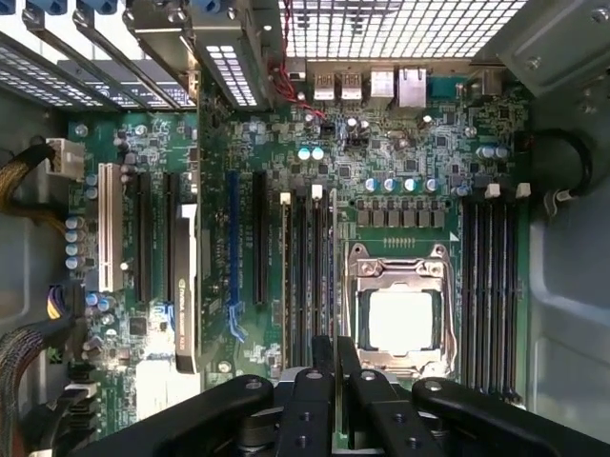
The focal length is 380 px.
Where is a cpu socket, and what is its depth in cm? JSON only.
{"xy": [398, 305], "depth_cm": 25.5}
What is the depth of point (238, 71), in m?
0.191
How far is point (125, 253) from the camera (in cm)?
26.0
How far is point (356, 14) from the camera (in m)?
0.174
